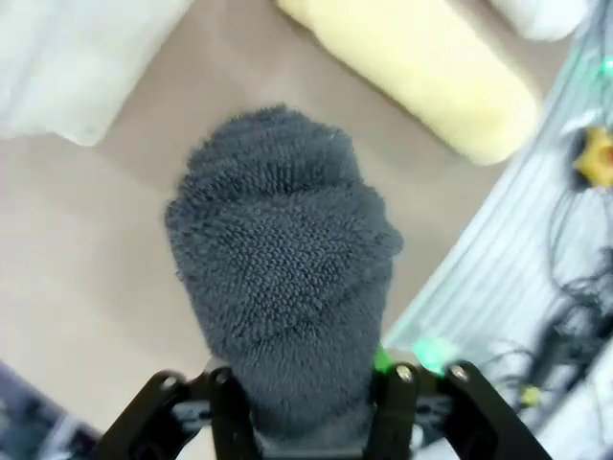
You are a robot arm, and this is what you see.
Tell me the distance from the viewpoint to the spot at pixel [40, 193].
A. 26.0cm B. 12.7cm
A.

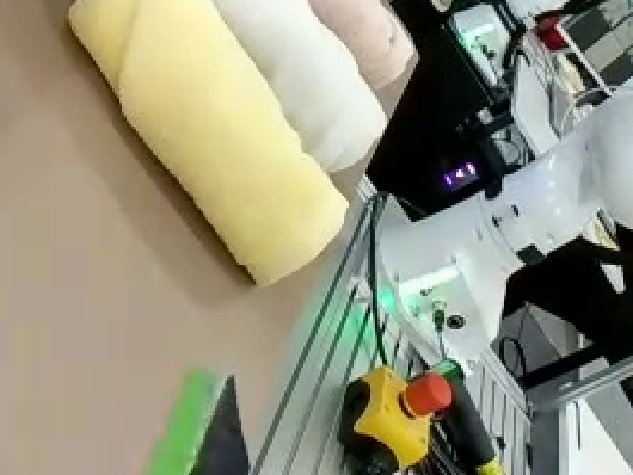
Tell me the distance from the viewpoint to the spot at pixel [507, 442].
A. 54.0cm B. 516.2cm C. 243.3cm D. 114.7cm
D.

